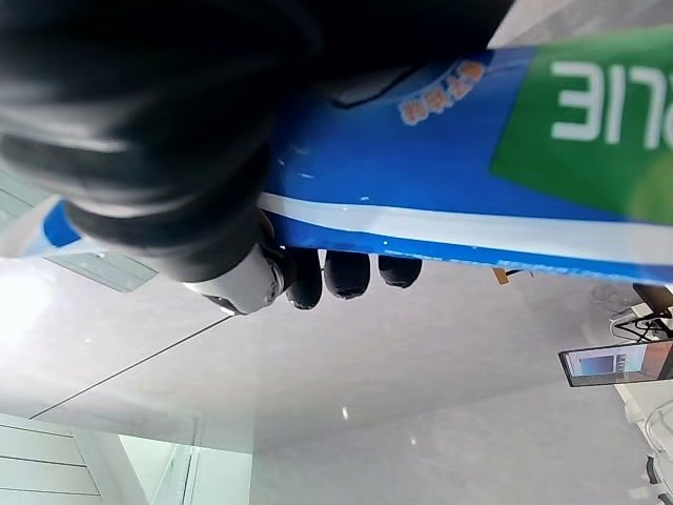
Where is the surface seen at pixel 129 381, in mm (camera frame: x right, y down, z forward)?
(-569, 336, 993)

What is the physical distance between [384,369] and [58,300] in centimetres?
85.8

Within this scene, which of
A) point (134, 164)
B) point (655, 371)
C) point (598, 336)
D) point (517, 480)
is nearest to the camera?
point (134, 164)

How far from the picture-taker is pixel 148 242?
0.228 ft

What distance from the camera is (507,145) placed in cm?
6.1

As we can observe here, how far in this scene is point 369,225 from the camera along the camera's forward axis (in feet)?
0.27

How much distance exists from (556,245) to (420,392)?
124.2 centimetres

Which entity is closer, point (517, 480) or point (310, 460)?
point (517, 480)

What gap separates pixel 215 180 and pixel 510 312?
0.91 m

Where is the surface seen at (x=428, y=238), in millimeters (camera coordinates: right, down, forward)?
(25, -7, 76)

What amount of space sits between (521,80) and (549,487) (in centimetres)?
138.6

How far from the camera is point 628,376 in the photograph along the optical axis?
732 mm

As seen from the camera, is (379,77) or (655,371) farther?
(655,371)

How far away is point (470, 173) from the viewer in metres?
0.06

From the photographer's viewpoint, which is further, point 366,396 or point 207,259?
point 366,396

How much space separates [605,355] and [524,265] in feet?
2.68

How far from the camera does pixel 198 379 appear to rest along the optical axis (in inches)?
39.51

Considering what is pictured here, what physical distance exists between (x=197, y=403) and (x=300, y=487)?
686mm

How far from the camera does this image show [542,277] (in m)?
0.71

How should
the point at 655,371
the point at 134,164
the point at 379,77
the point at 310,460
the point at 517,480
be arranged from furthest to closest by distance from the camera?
the point at 310,460 > the point at 517,480 > the point at 655,371 > the point at 379,77 > the point at 134,164

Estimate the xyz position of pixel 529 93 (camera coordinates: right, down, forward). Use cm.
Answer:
(3.8, -3.2, 6.0)

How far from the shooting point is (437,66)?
69mm

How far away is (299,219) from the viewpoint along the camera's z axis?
9.1 centimetres
